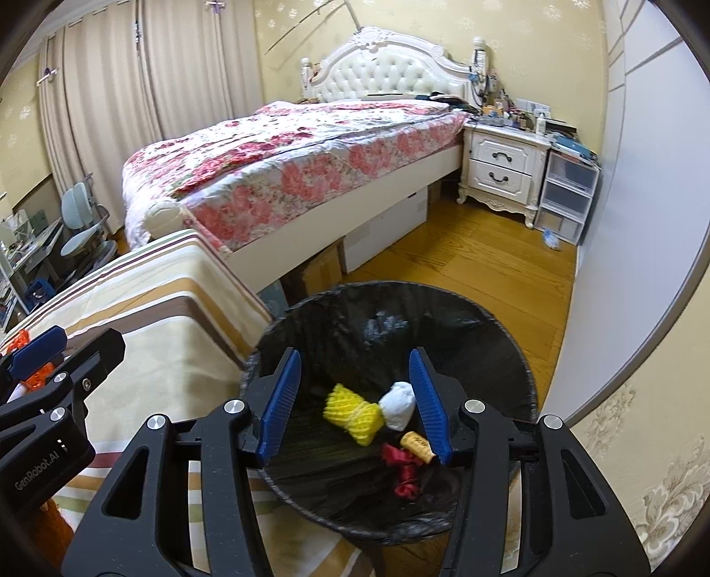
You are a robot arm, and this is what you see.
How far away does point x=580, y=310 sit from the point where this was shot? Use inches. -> 29.3 in
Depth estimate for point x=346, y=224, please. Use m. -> 1.002 m
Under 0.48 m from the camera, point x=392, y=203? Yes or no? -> No
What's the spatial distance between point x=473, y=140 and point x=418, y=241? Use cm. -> 73.6 cm
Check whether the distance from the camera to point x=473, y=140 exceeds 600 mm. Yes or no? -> Yes
